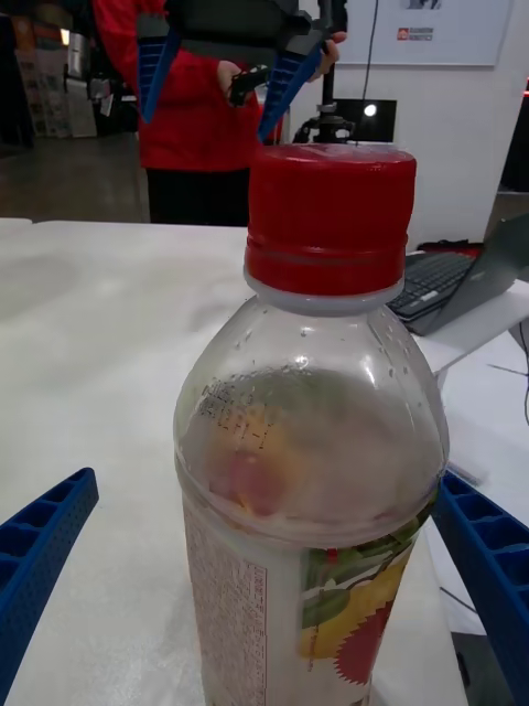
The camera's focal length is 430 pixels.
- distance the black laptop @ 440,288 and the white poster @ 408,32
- approximately 181.5 cm
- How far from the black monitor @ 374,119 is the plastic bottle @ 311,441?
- approximately 259.7 cm
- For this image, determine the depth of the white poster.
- approximately 204.8 cm
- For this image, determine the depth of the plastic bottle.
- approximately 8.1 cm
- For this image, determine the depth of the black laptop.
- approximately 93.1 cm
